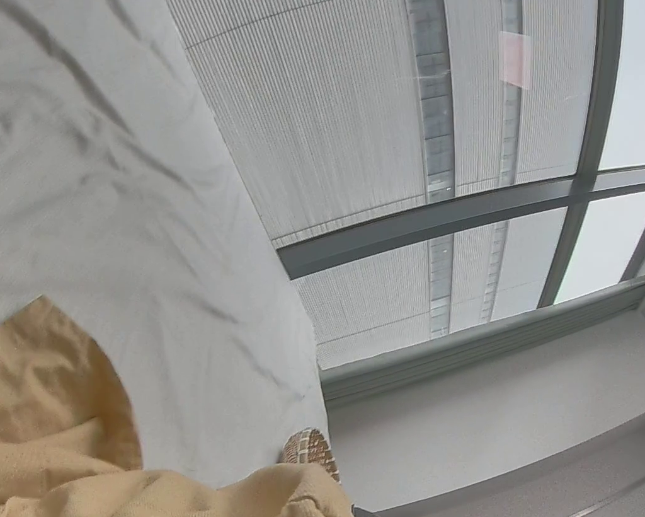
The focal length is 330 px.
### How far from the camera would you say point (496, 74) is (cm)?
118.3

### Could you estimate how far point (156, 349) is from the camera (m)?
0.352

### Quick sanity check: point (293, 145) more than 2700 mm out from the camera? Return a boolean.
False

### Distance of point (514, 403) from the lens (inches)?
69.5

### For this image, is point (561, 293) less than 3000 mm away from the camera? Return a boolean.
True

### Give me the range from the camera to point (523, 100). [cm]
125.5

